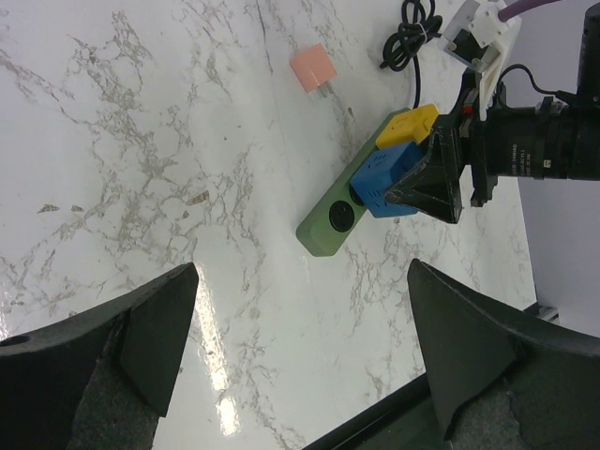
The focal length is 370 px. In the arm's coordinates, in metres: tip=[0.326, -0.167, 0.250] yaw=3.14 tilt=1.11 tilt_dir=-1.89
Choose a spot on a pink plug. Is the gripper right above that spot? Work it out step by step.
Pink plug: at (313, 67)
Going straight down, the gripper lands at: (171, 275)
Offset right in the picture ≈ 0.141 m
Offset up in the picture ≈ 0.239 m
Picture right, in the arm's axes = (cos(yaw), sin(yaw)) = (cos(3.14), sin(3.14)) = (-1.000, 0.002)
Picture up, in the arm's axes = (-sin(yaw), cos(yaw)) = (-0.002, -1.000)
Move = offset right · picture right + offset up · picture up = 0.141 · (-1.000, 0.002) + 0.239 · (-0.002, -1.000) = (-0.141, -0.239) m
Target = tip + move = (0.326, -0.167) + (-0.141, -0.239) = (0.185, -0.406) m
Distance to move = √((-0.141)² + (-0.239)²) = 0.277 m
Lined up (within 0.02 m)? 0.277 ≥ 0.02, so no
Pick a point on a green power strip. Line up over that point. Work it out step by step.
Green power strip: at (336, 215)
Going straight down, the gripper lands at: (171, 275)
Offset right in the picture ≈ 0.174 m
Offset up in the picture ≈ 0.068 m
Picture right, in the arm's axes = (cos(yaw), sin(yaw)) = (cos(3.14), sin(3.14)) = (-1.000, 0.002)
Picture up, in the arm's axes = (-sin(yaw), cos(yaw)) = (-0.002, -1.000)
Move = offset right · picture right + offset up · picture up = 0.174 · (-1.000, 0.002) + 0.068 · (-0.002, -1.000) = (-0.174, -0.068) m
Target = tip + move = (0.326, -0.167) + (-0.174, -0.068) = (0.152, -0.235) m
Distance to move = √((-0.174)² + (-0.068)²) = 0.187 m
Lined up before moving (within 0.02 m)? 0.187 ≥ 0.02, so no
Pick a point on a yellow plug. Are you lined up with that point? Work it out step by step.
Yellow plug: at (411, 126)
Going straight down, the gripper lands at: (171, 275)
Offset right in the picture ≈ 0.241 m
Offset up in the picture ≈ 0.170 m
Picture right, in the arm's axes = (cos(yaw), sin(yaw)) = (cos(3.14), sin(3.14)) = (-1.000, 0.002)
Picture up, in the arm's axes = (-sin(yaw), cos(yaw)) = (-0.002, -1.000)
Move = offset right · picture right + offset up · picture up = 0.241 · (-1.000, 0.002) + 0.170 · (-0.002, -1.000) = (-0.241, -0.170) m
Target = tip + move = (0.326, -0.167) + (-0.241, -0.170) = (0.085, -0.337) m
Distance to move = √((-0.241)² + (-0.170)²) = 0.295 m
Lined up (within 0.02 m)? 0.295 ≥ 0.02, so no
